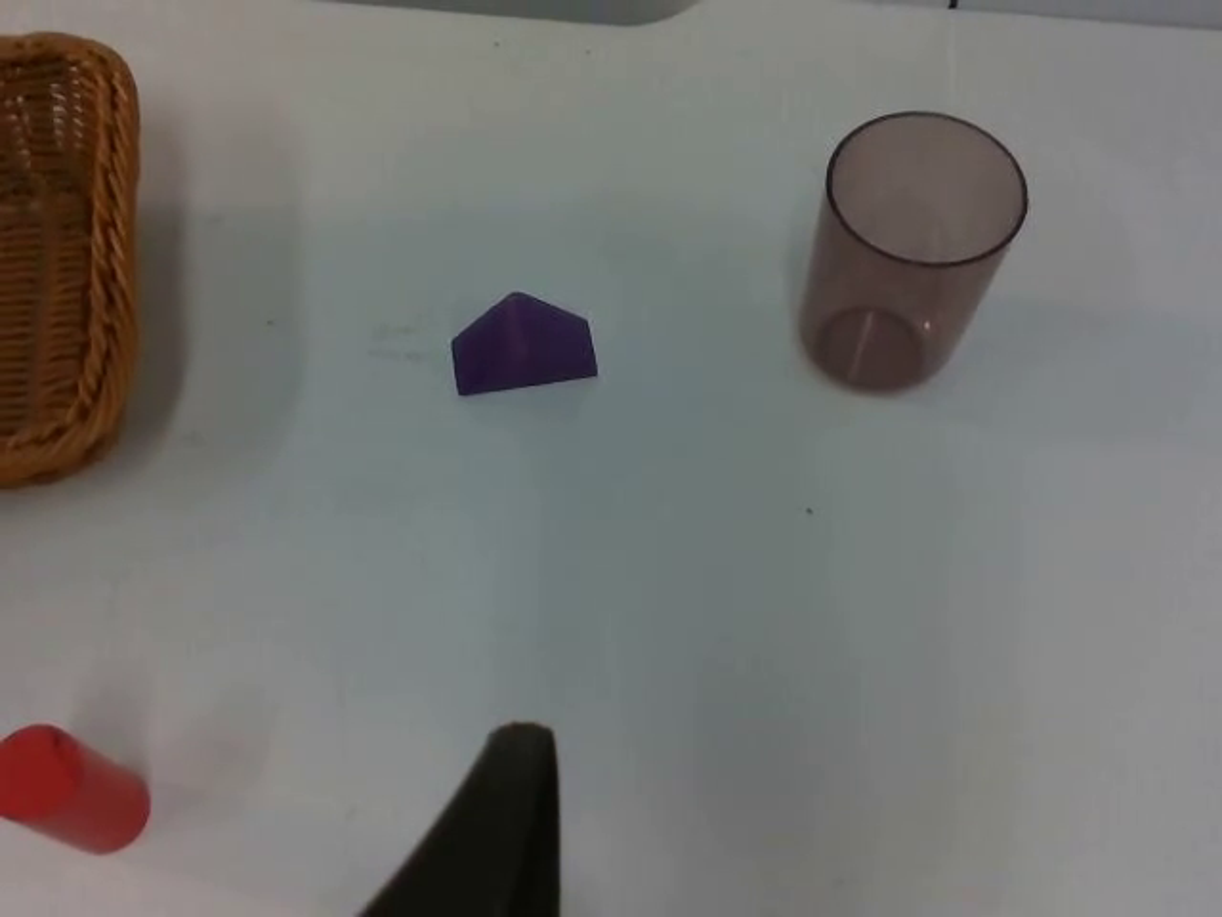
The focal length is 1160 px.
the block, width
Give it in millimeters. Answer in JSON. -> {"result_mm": 39}
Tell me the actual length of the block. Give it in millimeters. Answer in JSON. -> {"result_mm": 59}
